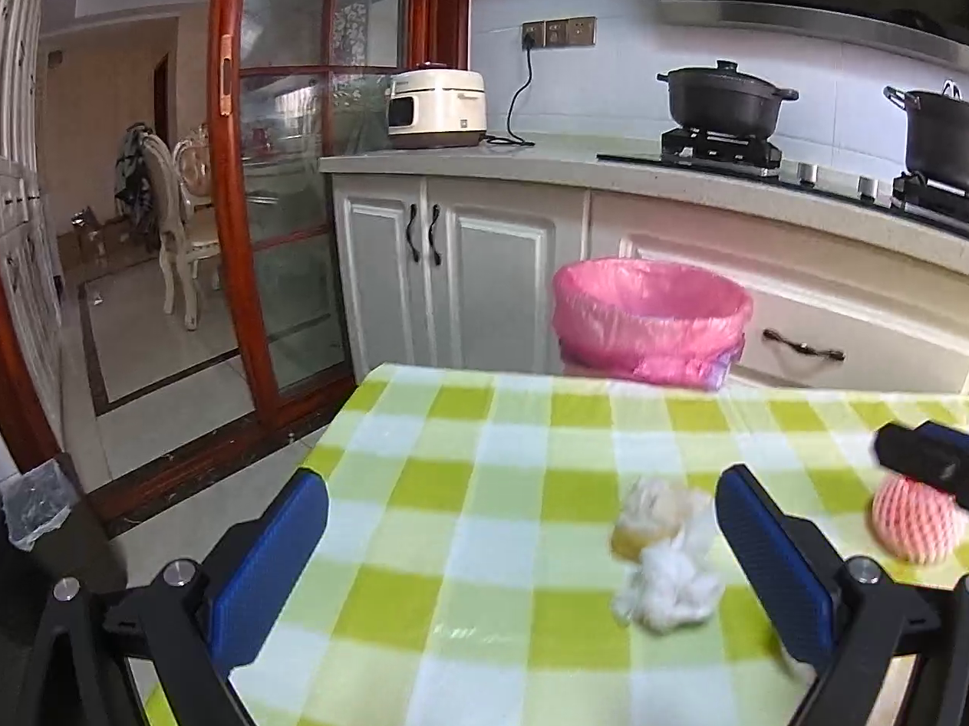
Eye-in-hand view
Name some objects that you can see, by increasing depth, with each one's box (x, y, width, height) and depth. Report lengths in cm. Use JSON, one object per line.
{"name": "white crumpled plastic bag", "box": [611, 503, 115, 131], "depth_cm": 21.6}
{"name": "pink trash bin", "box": [553, 258, 200, 132], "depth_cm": 45.6}
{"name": "black cooking pot", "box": [658, 61, 141, 79], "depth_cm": 70.6}
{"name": "white rice cooker", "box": [387, 67, 99, 81], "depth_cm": 112.3}
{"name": "brown wall socket", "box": [521, 17, 75, 31], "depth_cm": 117.1}
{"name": "white dining chair", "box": [143, 134, 78, 196], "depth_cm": 190.7}

